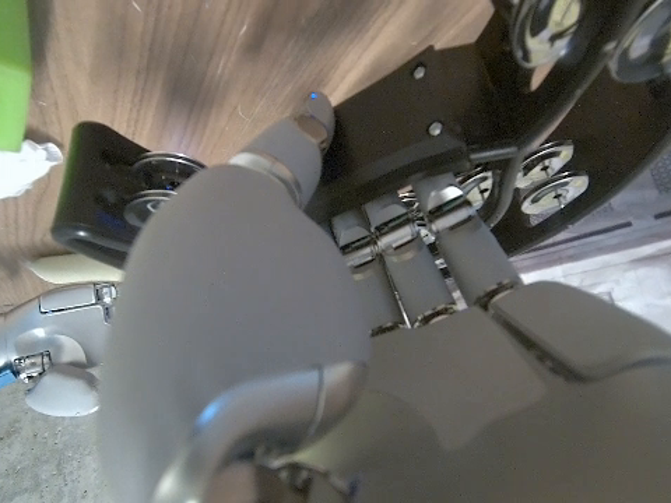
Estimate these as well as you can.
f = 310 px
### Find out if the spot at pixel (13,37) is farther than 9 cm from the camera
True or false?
true

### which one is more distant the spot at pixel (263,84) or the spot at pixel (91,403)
Of the spot at pixel (263,84) and the spot at pixel (91,403), the camera is farther from the spot at pixel (91,403).

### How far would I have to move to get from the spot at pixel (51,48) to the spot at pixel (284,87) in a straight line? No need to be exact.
A straight line from the spot at pixel (51,48) to the spot at pixel (284,87) would be 13 cm long.

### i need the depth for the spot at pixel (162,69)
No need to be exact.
Relative to the camera, the spot at pixel (162,69) sits at a depth of 20 cm.

